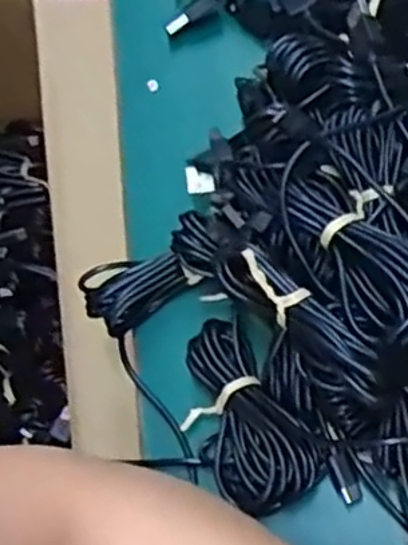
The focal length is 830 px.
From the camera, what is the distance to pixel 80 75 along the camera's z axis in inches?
22.02

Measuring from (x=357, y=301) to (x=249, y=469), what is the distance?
0.091 metres

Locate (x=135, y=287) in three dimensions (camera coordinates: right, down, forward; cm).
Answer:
(-3.0, 0.8, 39.1)

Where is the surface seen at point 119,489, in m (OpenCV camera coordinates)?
(-0.032, 0.083, 0.317)

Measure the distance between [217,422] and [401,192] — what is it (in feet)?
0.430

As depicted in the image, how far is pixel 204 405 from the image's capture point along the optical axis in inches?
14.70

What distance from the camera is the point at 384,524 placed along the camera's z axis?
35.3 centimetres

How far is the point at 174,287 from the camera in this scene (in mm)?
397

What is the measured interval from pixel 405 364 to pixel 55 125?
36.1 cm

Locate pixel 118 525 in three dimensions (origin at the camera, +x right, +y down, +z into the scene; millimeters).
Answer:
(-32, 95, 310)

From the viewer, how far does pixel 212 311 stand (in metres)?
0.389

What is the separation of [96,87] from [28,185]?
135mm

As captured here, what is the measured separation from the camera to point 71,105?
0.568 m

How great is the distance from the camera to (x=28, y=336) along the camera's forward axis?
0.593 m

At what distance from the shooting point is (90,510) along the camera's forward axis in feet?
1.016

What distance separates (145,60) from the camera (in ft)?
1.504
